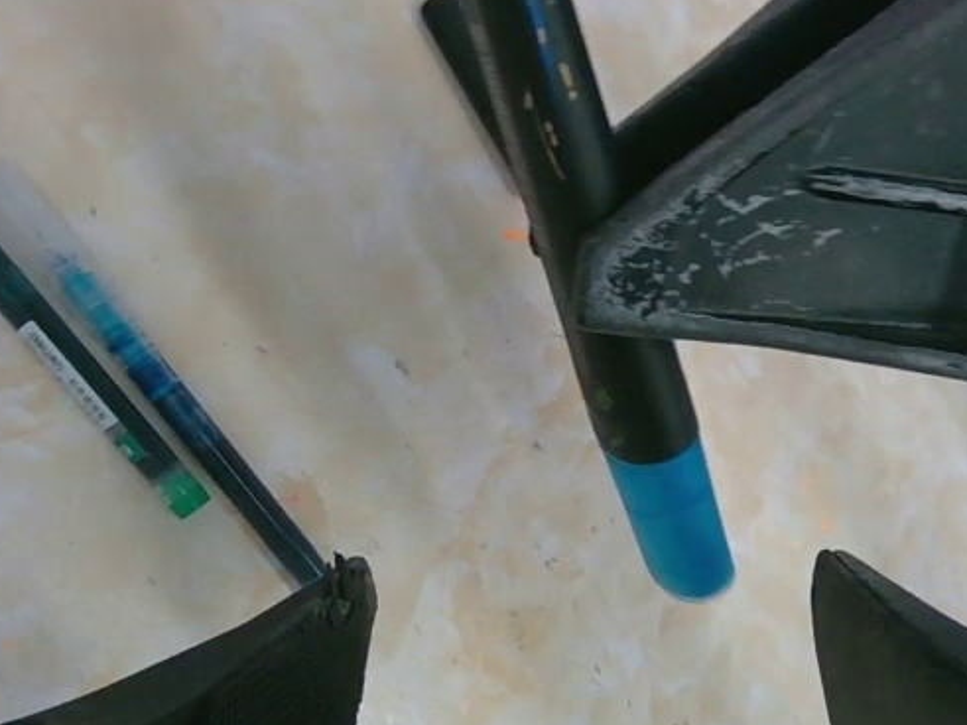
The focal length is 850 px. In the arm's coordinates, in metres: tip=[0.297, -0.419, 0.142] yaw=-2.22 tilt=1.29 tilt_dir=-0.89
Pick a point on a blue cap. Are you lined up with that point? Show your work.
Blue cap: pixel (668, 497)
Spot straight below the gripper: (319, 642)
Gap right in the picture ≈ 0.000 m
Gap up in the picture ≈ 0.010 m
Picture right, in the arm's axes = (cos(yaw), sin(yaw)) = (cos(-2.22), sin(-2.22)) = (-0.605, -0.797)
Picture up, in the arm's axes = (-sin(yaw), cos(yaw)) = (0.797, -0.605)
Move = gap right · picture right + gap up · picture up = 0.000 · (-0.605, -0.797) + 0.010 · (0.797, -0.605) = (0.008, -0.006) m
New position = tip + move = (0.297, -0.419) + (0.008, -0.006) = (0.305, -0.425) m
Distance to move = √(0.008² + (-0.006)²) = 0.010 m
Lined up (within 0.02 m)? 0.010 < 0.02, so yes
